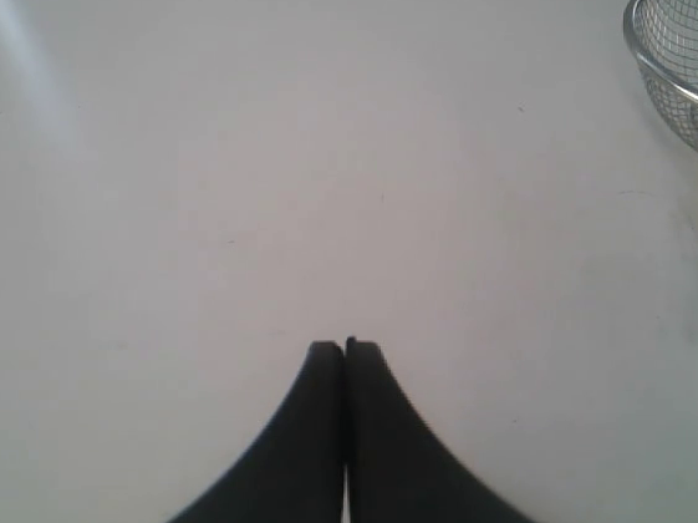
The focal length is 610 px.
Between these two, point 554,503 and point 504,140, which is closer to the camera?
point 554,503

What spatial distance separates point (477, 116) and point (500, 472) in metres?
0.24

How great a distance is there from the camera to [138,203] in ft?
1.15

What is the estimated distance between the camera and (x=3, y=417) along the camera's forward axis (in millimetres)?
256

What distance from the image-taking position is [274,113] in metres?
0.41

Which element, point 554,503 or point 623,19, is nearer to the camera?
point 554,503

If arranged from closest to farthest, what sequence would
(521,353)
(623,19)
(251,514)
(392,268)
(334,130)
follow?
(251,514), (521,353), (392,268), (623,19), (334,130)

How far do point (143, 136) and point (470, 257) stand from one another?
0.756 feet

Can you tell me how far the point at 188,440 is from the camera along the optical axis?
246mm

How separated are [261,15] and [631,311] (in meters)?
0.39

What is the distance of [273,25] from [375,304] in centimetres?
31.4

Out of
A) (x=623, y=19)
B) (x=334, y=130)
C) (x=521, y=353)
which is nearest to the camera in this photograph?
(x=521, y=353)

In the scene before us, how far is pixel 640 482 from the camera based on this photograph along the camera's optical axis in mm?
228

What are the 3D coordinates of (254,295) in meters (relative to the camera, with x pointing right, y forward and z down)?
(-0.046, 0.297, 0.017)

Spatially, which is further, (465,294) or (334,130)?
(334,130)

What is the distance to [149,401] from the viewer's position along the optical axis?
25.9 centimetres

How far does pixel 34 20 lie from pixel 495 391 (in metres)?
0.51

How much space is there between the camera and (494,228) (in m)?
0.32

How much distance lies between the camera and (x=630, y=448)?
237 mm

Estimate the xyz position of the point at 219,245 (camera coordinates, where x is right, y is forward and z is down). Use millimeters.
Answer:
(-69, 323, -8)

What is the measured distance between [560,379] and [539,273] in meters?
0.06

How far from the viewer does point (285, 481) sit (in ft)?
0.24

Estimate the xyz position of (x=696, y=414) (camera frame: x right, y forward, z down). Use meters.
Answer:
(0.134, 0.245, 0.058)
